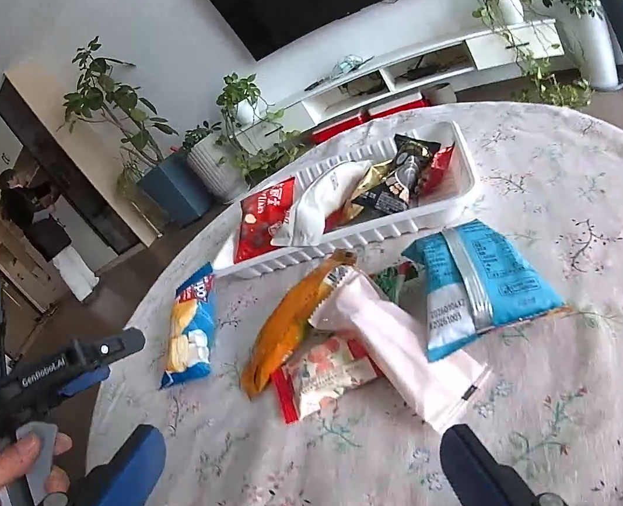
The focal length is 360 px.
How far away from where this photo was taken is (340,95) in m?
2.152

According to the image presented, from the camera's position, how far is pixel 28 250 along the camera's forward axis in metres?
3.698

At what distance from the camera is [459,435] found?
87mm

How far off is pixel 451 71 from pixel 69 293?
4.591 meters

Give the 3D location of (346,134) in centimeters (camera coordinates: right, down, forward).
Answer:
(6.2, -21.5, 61.7)

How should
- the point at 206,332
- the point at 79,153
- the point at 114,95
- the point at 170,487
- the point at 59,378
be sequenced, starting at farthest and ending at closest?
1. the point at 79,153
2. the point at 114,95
3. the point at 206,332
4. the point at 170,487
5. the point at 59,378

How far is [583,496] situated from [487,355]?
0.317 feet

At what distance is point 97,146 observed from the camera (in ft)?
8.797

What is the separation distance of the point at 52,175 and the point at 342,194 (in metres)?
3.530

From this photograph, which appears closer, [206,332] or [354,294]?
[354,294]

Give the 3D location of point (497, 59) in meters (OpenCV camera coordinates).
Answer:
(0.932, -1.053, 1.471)

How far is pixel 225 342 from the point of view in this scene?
0.319 meters

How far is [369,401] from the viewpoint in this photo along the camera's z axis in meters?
0.191

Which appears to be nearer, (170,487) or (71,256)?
(170,487)

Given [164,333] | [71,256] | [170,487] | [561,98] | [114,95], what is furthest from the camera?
[71,256]

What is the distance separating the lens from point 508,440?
132 mm

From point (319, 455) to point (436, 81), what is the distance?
217.9cm

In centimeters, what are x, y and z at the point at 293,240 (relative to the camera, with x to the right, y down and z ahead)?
(-1.6, -1.1, 32.0)

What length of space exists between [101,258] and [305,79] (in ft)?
8.883

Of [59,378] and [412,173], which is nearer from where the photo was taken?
[59,378]

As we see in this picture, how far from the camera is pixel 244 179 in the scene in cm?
243.3

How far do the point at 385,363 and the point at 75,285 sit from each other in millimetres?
3560

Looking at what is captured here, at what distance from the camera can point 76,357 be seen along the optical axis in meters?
0.170
